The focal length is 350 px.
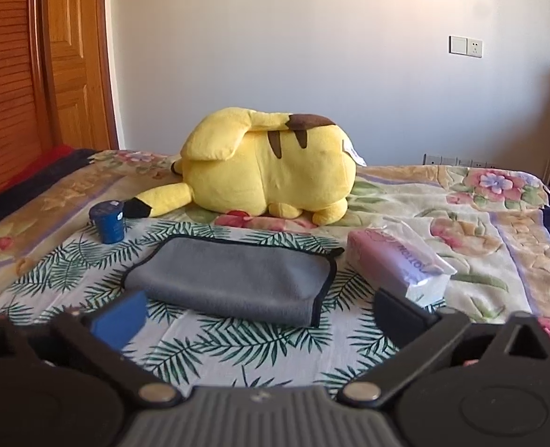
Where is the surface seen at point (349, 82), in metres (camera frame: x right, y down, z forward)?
(0.359, -0.662, 1.531)

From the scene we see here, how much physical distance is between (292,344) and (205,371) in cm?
10.8

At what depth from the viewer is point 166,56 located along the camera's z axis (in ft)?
5.482

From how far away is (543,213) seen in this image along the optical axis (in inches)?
27.31

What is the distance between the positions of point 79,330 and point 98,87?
202.5 cm

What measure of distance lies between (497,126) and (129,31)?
203.1cm

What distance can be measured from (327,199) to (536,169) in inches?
57.84

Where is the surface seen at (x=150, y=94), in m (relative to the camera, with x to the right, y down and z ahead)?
(-0.708, -0.734, 1.801)

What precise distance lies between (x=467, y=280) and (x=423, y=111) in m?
1.225

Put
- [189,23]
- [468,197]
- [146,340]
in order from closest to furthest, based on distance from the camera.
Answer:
[146,340]
[468,197]
[189,23]

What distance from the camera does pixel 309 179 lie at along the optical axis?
27.16 inches

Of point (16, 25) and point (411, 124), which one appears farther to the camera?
point (411, 124)

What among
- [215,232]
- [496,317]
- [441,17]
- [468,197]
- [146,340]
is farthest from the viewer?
[441,17]

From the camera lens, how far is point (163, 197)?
70.9 centimetres

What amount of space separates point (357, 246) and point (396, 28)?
51.90 inches

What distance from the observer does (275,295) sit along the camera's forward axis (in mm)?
458

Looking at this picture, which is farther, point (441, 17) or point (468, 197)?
point (441, 17)

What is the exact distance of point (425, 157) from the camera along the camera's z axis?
159.1 centimetres

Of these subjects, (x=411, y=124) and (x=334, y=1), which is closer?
(x=334, y=1)

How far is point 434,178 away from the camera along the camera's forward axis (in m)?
0.873

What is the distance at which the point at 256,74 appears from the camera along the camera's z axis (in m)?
1.622

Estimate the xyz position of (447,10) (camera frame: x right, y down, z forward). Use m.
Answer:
(0.808, -0.967, 1.237)

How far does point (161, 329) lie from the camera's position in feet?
1.374
